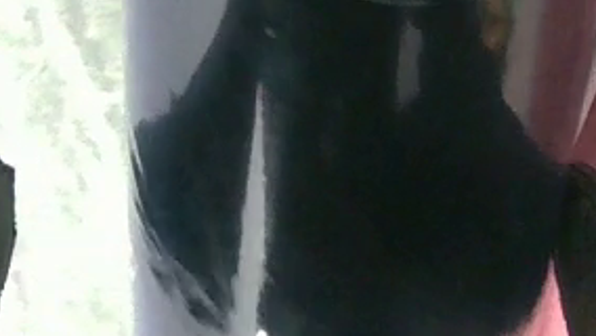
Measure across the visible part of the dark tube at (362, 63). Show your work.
Physical size ≈ 6.0 cm
Endpoints: (129, 63), (588, 63)
Size in the image = 588 − 129 = 459 px
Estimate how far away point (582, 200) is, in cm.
12.9
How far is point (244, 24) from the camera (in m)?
0.103
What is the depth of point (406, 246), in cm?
11.1
